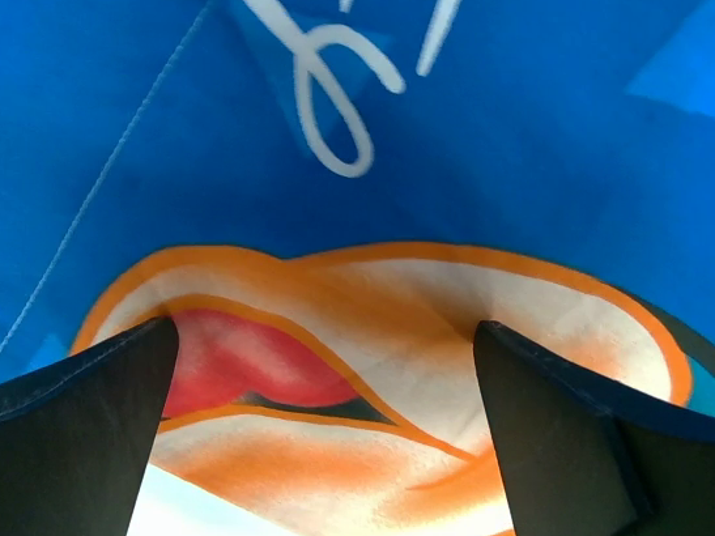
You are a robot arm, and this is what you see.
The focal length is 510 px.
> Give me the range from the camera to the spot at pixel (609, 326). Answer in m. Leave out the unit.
0.14
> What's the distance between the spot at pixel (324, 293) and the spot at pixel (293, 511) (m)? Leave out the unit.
0.09
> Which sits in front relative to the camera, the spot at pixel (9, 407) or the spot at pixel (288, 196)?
spot at pixel (9, 407)
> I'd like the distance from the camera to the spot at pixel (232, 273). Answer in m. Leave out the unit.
0.13
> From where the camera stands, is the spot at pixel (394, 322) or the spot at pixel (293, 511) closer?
spot at pixel (394, 322)
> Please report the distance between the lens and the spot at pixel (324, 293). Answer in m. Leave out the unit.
0.14
